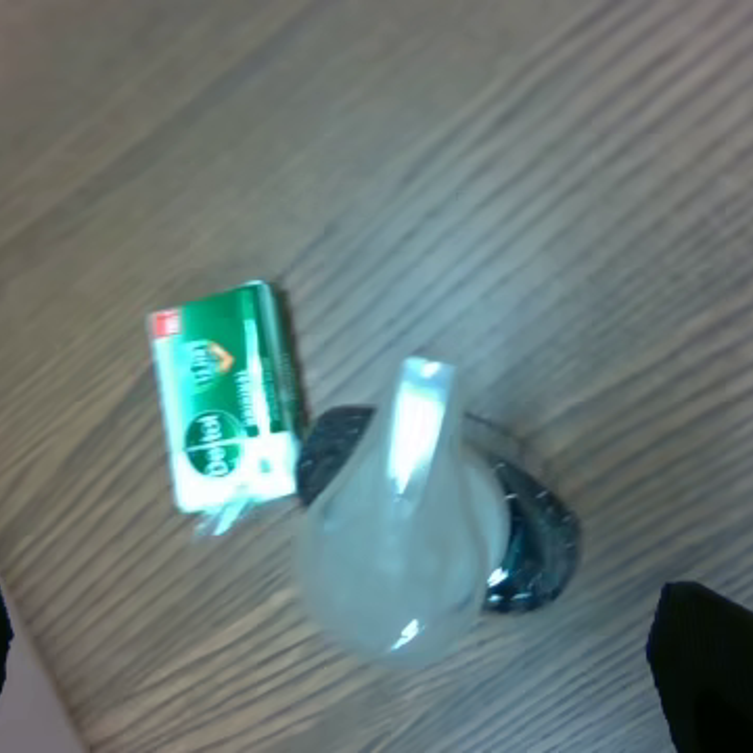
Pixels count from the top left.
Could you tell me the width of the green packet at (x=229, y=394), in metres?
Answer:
0.058
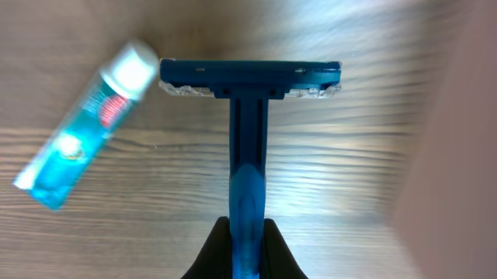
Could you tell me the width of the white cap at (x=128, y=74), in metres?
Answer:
0.033
